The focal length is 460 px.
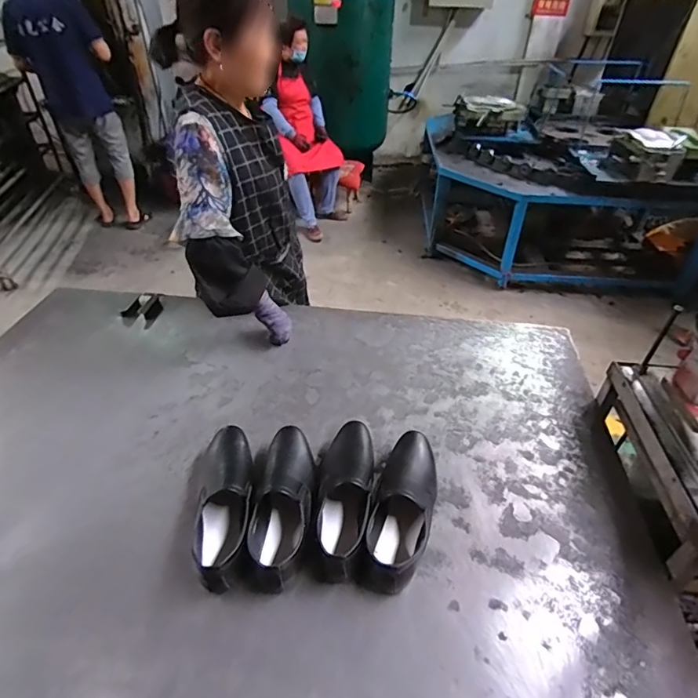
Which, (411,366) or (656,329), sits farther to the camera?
(656,329)

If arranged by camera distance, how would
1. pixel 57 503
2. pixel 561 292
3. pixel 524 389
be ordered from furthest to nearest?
pixel 561 292
pixel 524 389
pixel 57 503

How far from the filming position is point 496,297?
262.7cm

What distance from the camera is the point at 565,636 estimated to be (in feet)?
2.17

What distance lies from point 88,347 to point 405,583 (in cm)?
93.9

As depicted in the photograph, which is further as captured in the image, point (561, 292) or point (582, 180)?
point (561, 292)

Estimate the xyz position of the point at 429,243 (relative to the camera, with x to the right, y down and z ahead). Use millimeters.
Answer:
(506, -664, 2876)

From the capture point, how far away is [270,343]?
1.14 metres

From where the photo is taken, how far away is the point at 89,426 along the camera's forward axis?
3.056 feet

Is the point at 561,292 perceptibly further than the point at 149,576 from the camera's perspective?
Yes

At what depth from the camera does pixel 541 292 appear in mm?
2696

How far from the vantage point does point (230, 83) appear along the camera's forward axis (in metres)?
1.02

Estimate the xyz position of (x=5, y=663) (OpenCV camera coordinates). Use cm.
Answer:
(-46.9, 43.1, 62.5)

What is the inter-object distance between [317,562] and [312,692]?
165 millimetres

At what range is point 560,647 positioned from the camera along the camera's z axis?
2.139ft

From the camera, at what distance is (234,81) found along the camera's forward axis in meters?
1.02

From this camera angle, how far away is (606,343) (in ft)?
7.74

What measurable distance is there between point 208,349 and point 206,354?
0.02 meters

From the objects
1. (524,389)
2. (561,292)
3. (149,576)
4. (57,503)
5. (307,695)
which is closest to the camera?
(307,695)

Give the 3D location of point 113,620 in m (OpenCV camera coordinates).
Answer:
(-0.343, 0.395, 0.665)

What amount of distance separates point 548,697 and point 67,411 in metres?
1.00

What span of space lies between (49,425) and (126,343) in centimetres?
29.8

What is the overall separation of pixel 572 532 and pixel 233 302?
2.660 feet
